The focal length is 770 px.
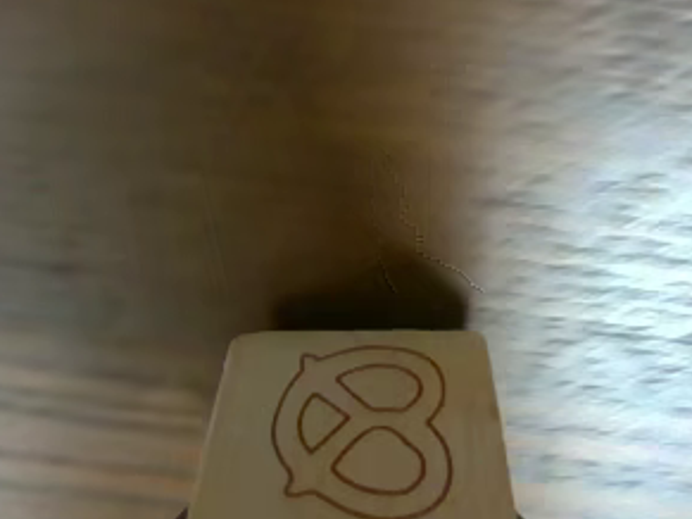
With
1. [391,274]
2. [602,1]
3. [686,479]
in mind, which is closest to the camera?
[602,1]

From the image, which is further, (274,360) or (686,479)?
(686,479)

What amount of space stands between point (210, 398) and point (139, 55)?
0.049 m

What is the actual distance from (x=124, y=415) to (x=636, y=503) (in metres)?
0.076

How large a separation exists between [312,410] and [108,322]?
0.031 m

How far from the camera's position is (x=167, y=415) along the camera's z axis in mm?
106

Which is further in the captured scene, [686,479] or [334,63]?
[686,479]

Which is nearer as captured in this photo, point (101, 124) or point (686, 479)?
point (101, 124)

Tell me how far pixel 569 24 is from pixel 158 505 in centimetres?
9.4

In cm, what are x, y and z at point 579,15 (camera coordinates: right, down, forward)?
(2.0, -2.1, 6.8)

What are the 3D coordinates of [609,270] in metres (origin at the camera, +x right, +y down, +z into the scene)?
(0.029, 0.001, 0.086)

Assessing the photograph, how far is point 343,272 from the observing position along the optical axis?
0.088m

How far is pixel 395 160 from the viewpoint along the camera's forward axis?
7.8 cm

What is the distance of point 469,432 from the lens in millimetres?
78

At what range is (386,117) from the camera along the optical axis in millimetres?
75

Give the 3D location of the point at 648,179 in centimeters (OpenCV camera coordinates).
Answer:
(3.1, -0.8, 7.8)

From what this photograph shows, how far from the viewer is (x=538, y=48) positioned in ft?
0.229

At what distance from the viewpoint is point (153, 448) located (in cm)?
11.1

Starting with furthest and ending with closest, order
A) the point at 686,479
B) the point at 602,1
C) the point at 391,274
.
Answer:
the point at 686,479 > the point at 391,274 > the point at 602,1

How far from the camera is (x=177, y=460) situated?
0.372ft

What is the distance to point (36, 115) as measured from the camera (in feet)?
0.252

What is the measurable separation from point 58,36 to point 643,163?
2.27 inches
